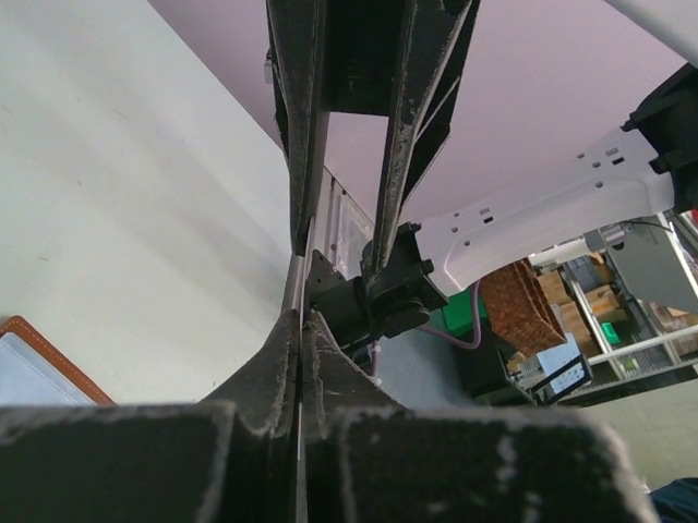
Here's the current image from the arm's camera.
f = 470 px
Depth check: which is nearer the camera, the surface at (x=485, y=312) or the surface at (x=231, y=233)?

surface at (x=231, y=233)

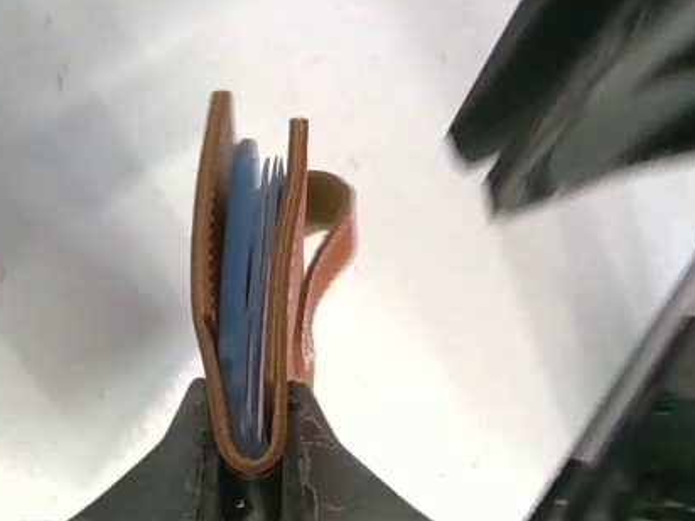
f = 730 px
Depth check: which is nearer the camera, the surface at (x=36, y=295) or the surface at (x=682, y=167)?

surface at (x=36, y=295)

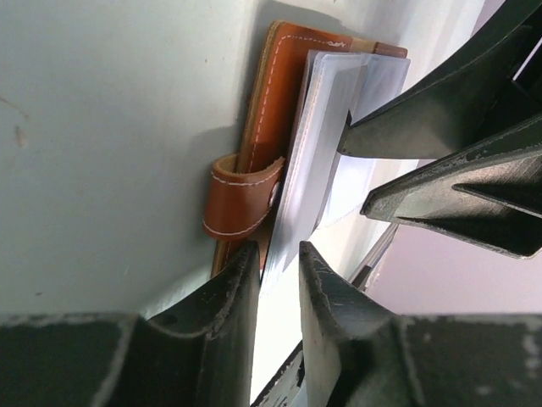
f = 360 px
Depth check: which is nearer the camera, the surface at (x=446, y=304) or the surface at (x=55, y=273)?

surface at (x=55, y=273)

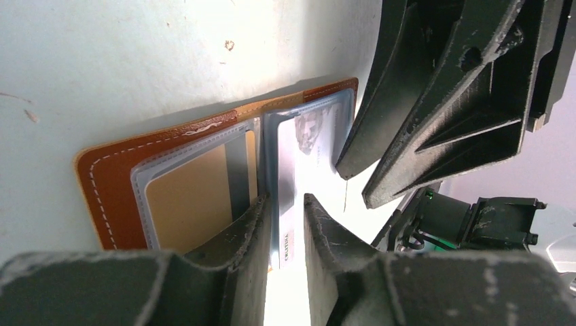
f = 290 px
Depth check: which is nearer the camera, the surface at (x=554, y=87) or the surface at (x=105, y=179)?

surface at (x=105, y=179)

